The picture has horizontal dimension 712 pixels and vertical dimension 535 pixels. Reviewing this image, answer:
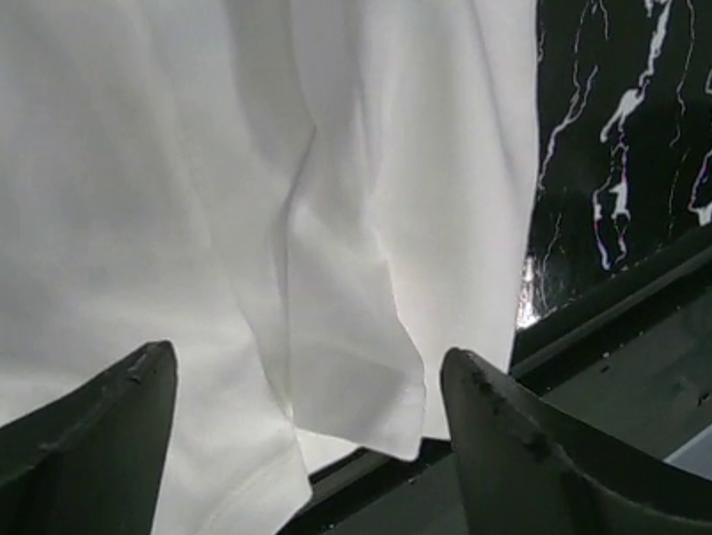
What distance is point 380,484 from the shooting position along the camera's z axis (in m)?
0.270

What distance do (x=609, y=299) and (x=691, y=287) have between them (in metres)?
0.063

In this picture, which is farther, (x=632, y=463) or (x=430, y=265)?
(x=430, y=265)

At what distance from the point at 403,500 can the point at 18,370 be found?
0.170 m

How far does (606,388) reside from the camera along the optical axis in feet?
1.092

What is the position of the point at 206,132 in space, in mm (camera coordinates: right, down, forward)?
(-35, -32, 162)

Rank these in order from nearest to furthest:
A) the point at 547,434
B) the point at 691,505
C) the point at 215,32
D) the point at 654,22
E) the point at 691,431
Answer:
the point at 691,505
the point at 547,434
the point at 215,32
the point at 654,22
the point at 691,431

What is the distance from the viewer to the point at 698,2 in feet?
0.801

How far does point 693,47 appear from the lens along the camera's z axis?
0.254 m

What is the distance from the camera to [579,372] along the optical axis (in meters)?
0.313

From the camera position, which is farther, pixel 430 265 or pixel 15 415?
pixel 430 265

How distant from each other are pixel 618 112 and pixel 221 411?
17.0 cm

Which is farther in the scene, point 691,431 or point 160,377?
point 691,431

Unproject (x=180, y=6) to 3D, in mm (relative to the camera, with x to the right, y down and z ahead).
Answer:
(-37, -55, 145)

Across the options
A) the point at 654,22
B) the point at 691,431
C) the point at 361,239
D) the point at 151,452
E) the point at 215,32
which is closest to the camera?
the point at 151,452

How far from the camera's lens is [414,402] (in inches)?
7.69

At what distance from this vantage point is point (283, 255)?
19.1 cm

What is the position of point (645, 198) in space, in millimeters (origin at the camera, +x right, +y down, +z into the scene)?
(115, -28, 282)

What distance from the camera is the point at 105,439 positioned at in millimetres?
98

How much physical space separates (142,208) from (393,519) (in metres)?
0.180

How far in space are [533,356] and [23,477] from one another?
9.78 inches

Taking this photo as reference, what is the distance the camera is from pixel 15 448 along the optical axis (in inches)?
3.29

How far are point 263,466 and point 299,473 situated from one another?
0.62 inches
